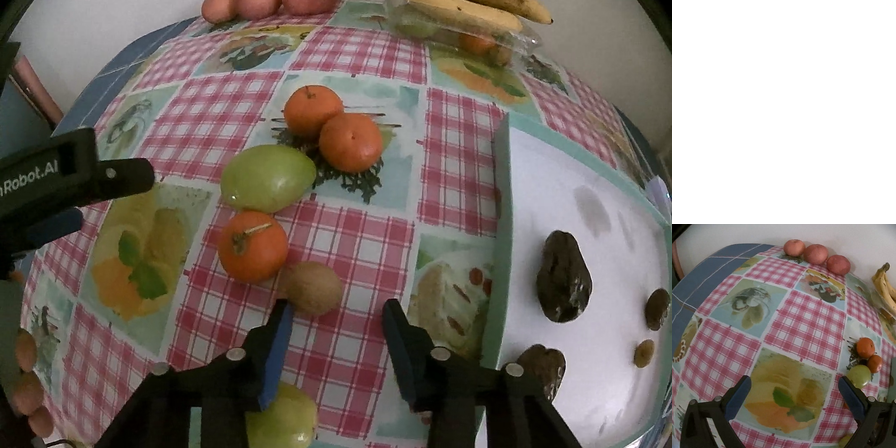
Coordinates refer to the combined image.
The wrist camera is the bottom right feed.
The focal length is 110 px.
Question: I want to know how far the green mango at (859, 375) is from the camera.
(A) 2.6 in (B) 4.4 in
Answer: (B) 4.4 in

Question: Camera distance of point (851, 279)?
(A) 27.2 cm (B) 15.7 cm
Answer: (A) 27.2 cm

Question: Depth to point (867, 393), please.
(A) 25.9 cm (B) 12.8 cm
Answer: (B) 12.8 cm

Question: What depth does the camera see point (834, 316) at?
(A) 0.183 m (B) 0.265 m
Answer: (A) 0.183 m

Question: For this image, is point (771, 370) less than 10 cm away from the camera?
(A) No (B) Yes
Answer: (A) No

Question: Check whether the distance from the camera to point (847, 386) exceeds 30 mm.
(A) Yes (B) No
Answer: (A) Yes

